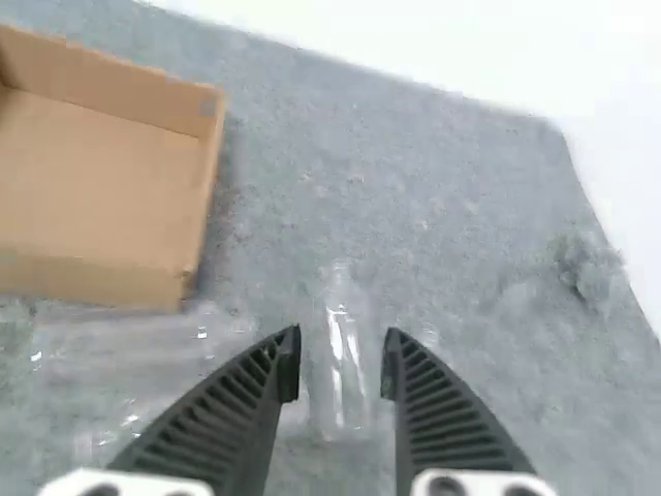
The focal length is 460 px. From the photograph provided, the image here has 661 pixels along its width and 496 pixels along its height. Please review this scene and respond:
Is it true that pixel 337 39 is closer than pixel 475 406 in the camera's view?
No

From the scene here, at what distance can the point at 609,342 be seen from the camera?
42.6cm

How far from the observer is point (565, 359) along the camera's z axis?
1.288 ft

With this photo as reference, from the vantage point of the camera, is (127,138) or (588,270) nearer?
(127,138)

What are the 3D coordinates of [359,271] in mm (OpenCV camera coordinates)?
(16, 18, 363)

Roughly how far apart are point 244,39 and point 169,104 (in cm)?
16.1

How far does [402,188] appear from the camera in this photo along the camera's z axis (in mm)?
433

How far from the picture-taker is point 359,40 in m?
0.522

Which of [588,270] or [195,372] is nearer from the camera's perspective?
[195,372]

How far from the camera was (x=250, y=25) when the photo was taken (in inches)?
19.75

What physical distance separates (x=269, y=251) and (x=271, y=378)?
245 mm

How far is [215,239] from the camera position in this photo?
1.109 ft

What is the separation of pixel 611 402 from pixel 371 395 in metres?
0.222

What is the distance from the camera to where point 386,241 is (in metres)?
0.390

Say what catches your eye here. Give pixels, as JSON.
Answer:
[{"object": "clear bottle", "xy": [338, 300]}]

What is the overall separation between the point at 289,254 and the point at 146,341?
0.118 metres

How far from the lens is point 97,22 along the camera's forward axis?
1.419 feet

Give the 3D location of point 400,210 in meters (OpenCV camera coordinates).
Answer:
(0.054, -0.034, 0.416)
